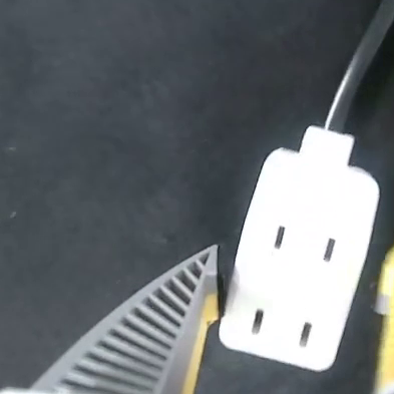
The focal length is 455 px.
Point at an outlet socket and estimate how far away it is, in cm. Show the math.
Pixel: (302, 256)
Endpoints: (273, 359), (333, 132)
Span in the image = sqrt((333 - 273)**2 + (359 - 132)**2) = 235 px
Physical span ~ 5.6 cm
Depth = focal length * physical span / span in the image = 455 * 5.6 / 235 = 10.8 cm
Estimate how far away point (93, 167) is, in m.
0.13
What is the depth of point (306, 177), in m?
0.11
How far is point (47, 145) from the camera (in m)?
0.13
